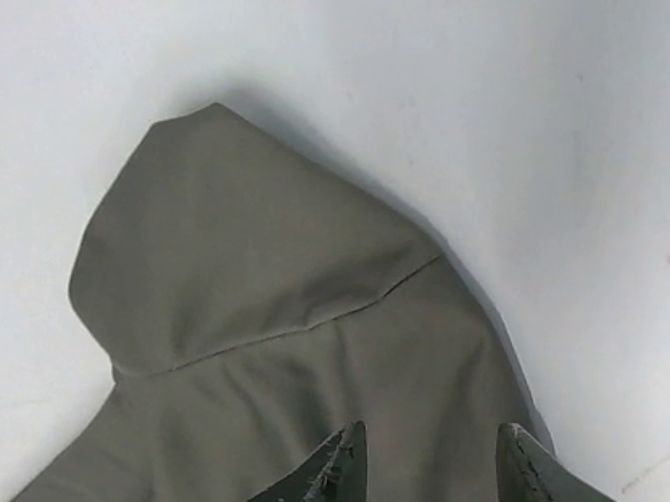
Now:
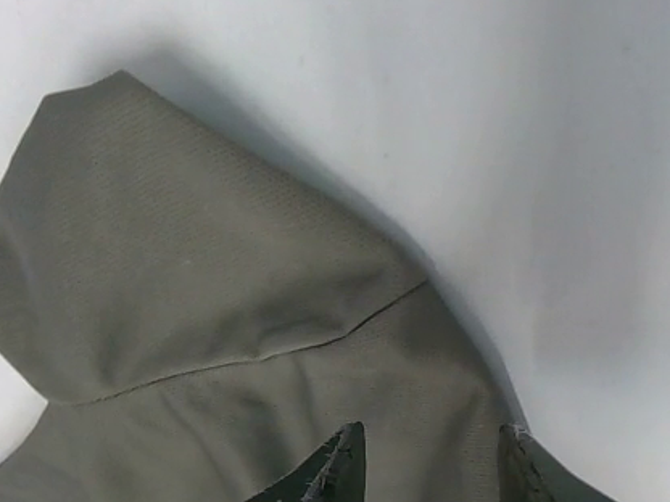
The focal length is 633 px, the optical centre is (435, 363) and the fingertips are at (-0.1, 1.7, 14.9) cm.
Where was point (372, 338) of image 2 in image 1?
[399, 302]
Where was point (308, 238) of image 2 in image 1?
[350, 227]
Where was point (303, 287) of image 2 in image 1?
[344, 266]
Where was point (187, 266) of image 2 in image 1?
[253, 253]
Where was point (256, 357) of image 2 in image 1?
[305, 327]
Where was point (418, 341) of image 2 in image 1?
[435, 301]
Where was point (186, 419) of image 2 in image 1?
[241, 386]
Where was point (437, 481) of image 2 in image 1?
[450, 426]
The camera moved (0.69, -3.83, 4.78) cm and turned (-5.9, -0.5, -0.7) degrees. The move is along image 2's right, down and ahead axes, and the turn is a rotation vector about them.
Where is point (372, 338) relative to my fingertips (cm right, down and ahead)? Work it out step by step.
Match in image 1: (399, 302)
Lens distortion: small
Corrected for the turn = (399, 302) rotated by (5.9, 0.5, 0.7) degrees = (405, 235)
Disparity in y = 235 - 338 = -103 px
Pixels from centre = 235 - 363 = -128 px
Depth = (focal length * move down - pixels from centre * move ahead) / disparity = (633 * (-3.83) - (-128) * 4.78) / (-103) = (-2424.39 - (-611.84)) / (-103) = -1812.55 / (-103) = 17.6 cm
Right of the camera = (x - centre x) * depth / focal length = (372 - 435) * 17.6 / 633 = -1.8 cm
Down from the camera = (y - centre y) * depth / focal length = (338 - 363) * 17.6 / 633 = -0.7 cm
From the fingertips = (right, down, depth) - fingertips = (-1.8, -0.7, 17.6) - (-0.1, 1.7, 14.9) = (-1.7, -2.4, 2.7) cm
Between the fingers? no
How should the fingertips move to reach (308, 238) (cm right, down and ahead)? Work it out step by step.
Match in image 1: (350, 227)
Lens distortion: small
Corrected for the turn = (350, 227) rotated by (5.9, 0.5, 0.7) degrees = (355, 156)
Disparity in y = 156 - 238 = -82 px
Pixels from centre = 156 - 363 = -207 px
Depth = (focal length * move down - pixels from centre * move ahead) / disparity = (633 * (-3.83) - (-207) * 4.78) / (-82) = (-2424.39 - (-989.46)) / (-82) = -1434.93 / (-82) = 17.5 cm
Right of the camera = (x - centre x) * depth / focal length = (308 - 435) * 17.5 / 633 = -3.5 cm
Down from the camera = (y - centre y) * depth / focal length = (238 - 363) * 17.5 / 633 = -3.5 cm
From the fingertips = (right, down, depth) - fingertips = (-3.5, -3.5, 17.5) - (-0.1, 1.7, 14.9) = (-3.4, -5.2, 2.6) cm
Between the fingers? no
